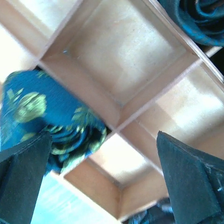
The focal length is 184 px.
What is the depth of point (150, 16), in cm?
15.1
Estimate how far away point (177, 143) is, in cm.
11.6
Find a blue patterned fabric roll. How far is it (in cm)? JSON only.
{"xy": [48, 121], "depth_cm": 12.5}
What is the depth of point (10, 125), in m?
0.128
